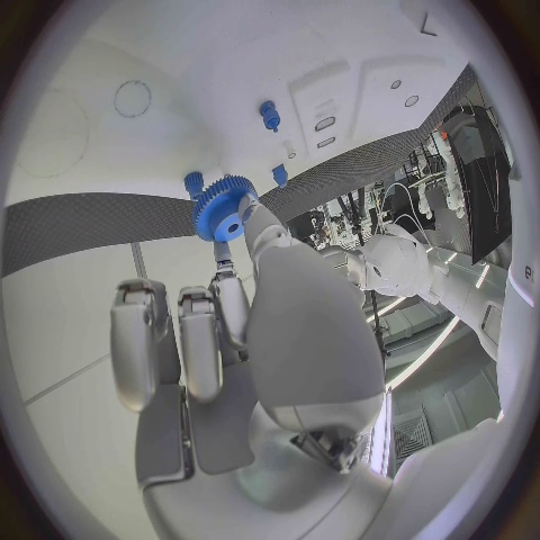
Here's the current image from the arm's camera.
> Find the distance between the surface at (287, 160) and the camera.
approximately 19.5 cm
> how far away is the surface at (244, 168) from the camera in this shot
approximately 17.9 cm
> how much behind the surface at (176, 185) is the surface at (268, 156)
approximately 2.3 cm
